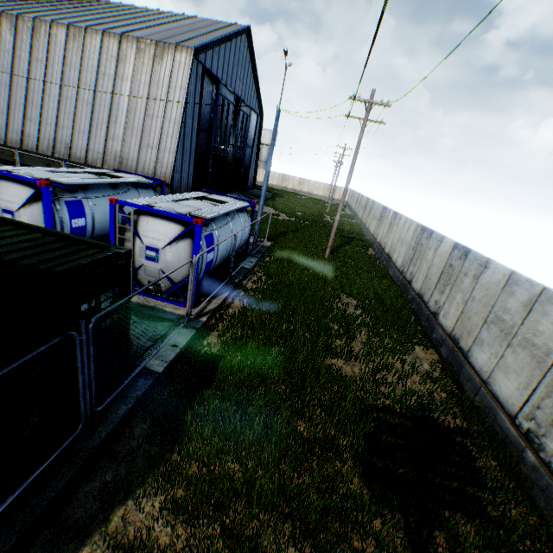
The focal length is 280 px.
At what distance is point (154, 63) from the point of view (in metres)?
20.4

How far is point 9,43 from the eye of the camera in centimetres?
2162

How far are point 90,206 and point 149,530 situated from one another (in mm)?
10736

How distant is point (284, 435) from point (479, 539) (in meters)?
3.47

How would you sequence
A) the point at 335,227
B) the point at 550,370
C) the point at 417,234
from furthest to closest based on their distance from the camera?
1. the point at 335,227
2. the point at 417,234
3. the point at 550,370

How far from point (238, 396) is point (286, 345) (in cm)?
250

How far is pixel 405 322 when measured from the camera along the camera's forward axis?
1166 cm

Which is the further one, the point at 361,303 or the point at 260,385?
the point at 361,303

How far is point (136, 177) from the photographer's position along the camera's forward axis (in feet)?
45.9

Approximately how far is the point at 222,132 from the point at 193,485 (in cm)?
3085

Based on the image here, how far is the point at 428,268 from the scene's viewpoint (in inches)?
502

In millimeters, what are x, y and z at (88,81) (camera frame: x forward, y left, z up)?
(21188, 14401, 14931)

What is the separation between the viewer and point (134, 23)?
76.0 feet

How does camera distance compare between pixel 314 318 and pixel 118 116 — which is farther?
pixel 118 116

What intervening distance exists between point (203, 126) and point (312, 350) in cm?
2539

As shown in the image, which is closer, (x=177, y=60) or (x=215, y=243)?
(x=215, y=243)

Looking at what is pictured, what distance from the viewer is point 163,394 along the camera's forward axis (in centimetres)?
605

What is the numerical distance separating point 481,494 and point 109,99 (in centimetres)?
2914

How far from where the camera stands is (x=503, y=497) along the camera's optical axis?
204 inches

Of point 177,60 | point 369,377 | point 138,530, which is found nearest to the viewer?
point 138,530

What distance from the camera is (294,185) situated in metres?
64.8

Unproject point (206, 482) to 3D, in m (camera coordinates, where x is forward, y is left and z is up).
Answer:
(4.40, 1.12, -3.28)

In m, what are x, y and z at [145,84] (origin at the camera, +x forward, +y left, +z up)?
(20.69, 9.79, 14.38)
